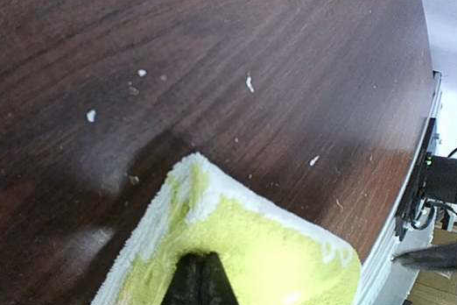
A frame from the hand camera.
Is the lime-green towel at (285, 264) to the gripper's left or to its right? right
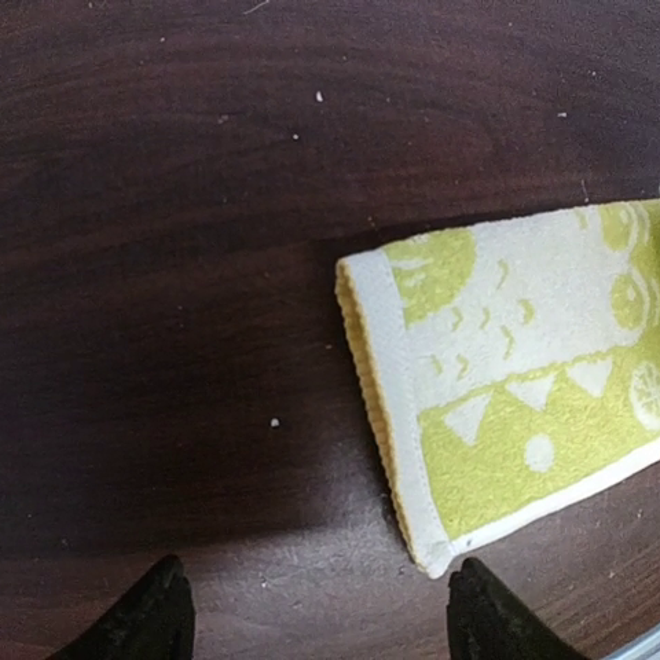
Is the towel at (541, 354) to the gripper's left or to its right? right
